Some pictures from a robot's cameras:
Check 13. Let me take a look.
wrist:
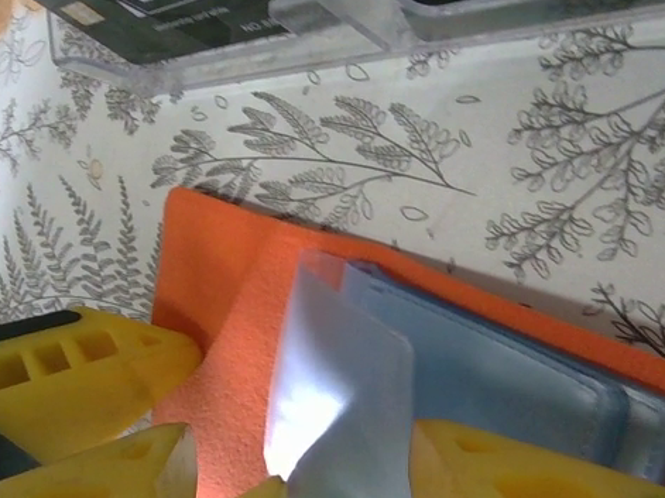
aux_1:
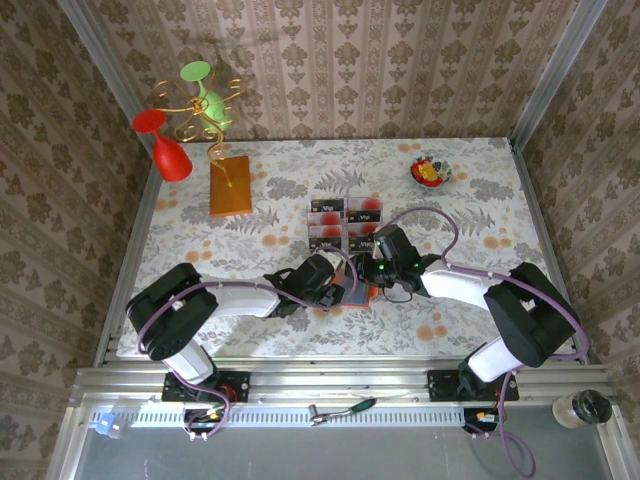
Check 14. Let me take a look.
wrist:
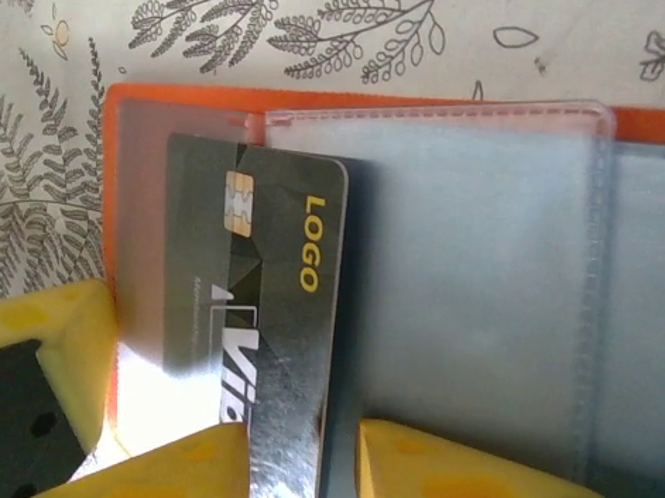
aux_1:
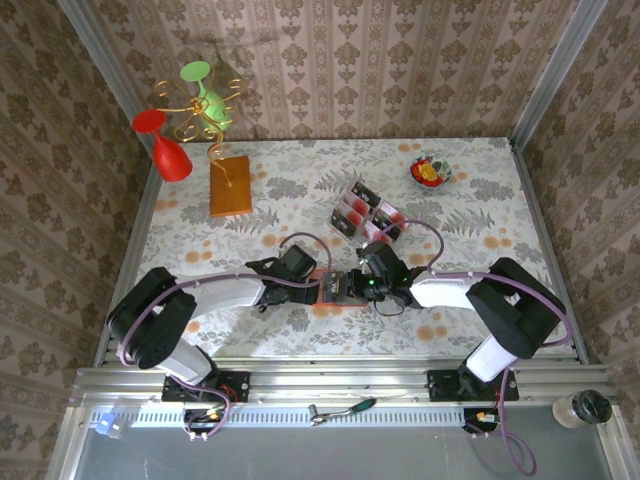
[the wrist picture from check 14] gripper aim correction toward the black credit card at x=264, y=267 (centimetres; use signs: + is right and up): (-0.7, +2.3)
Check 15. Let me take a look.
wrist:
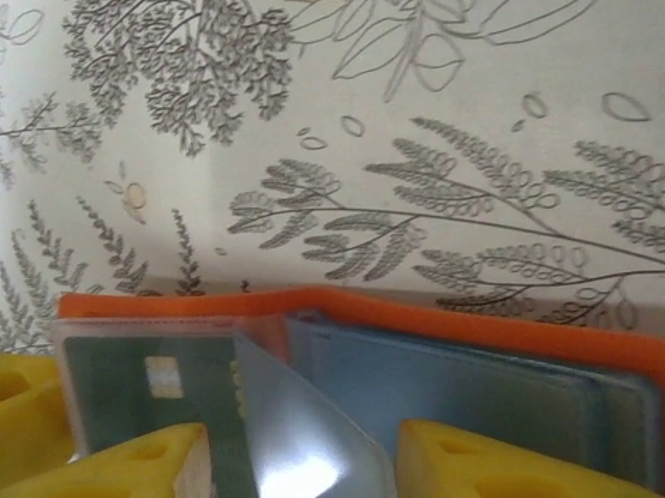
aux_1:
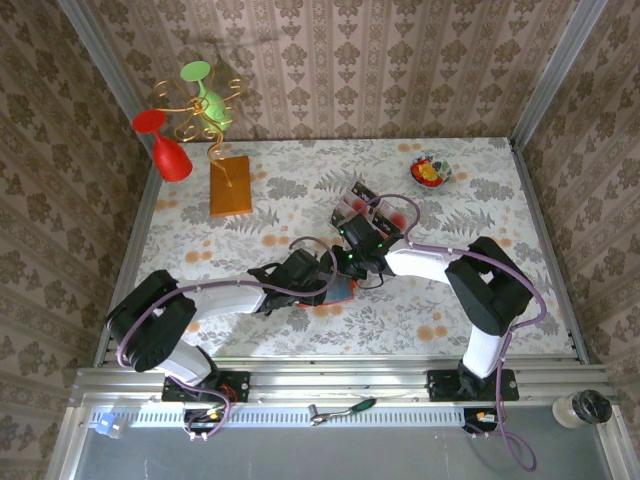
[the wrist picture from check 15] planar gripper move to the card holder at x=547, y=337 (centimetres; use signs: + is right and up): (+4.2, +1.6)
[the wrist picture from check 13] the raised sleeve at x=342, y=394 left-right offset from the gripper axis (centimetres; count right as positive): +1.0
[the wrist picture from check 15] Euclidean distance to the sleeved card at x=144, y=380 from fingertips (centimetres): 5.6
